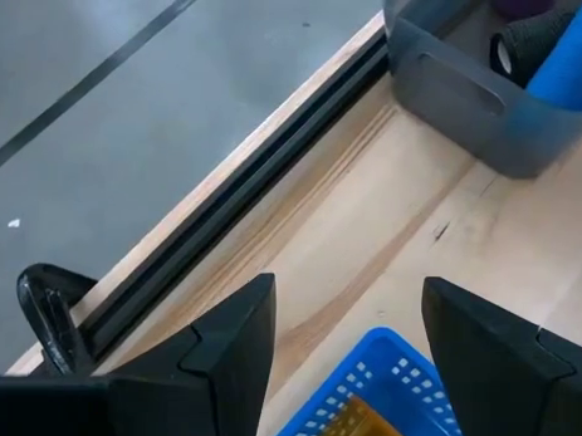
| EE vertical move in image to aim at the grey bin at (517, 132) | up |
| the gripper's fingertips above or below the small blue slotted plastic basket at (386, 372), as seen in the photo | above |
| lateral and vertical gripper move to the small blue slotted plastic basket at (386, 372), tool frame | right by 29 mm, down by 90 mm |
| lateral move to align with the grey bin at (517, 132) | right by 102 mm |
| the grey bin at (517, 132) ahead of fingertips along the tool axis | 131 mm |
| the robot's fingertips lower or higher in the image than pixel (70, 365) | higher |
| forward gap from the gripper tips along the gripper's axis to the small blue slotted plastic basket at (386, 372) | 82 mm |
